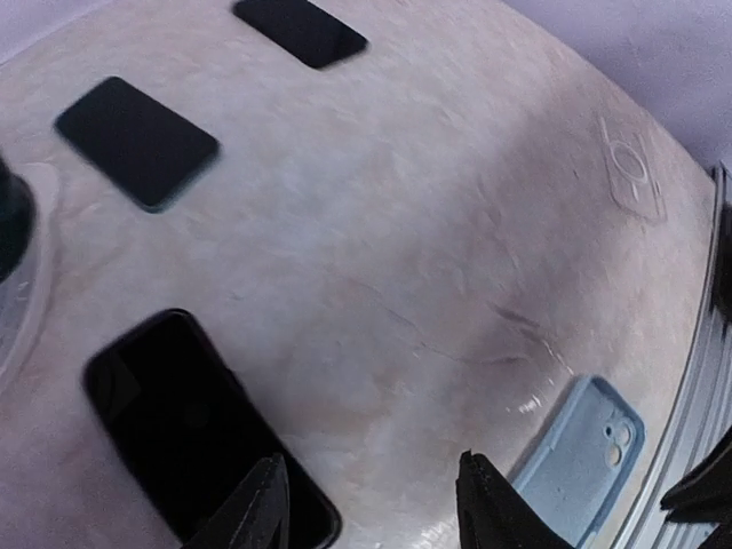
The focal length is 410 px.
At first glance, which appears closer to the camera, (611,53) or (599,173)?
(599,173)

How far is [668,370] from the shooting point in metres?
0.275

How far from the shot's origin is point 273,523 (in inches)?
3.08

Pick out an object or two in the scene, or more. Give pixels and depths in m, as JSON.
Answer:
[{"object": "black phone", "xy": [189, 423], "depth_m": 0.182}]

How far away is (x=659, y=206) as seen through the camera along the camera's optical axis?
0.367 meters

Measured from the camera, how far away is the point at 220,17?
0.345 m

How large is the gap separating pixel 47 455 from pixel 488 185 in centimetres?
36.0

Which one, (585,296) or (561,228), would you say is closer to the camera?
(585,296)

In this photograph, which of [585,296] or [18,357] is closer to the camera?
[18,357]

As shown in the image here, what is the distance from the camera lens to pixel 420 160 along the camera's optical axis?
12.02 inches

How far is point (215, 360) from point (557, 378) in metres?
0.217

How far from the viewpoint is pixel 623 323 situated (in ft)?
0.931

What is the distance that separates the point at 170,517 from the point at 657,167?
0.579m

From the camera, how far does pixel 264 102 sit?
0.300 metres

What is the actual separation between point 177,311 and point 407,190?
0.178m

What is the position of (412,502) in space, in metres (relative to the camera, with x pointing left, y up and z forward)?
(-0.025, -0.126, 0.198)

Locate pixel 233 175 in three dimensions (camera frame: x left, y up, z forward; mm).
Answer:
(92, 69, 264)

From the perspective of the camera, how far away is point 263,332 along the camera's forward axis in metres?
0.223
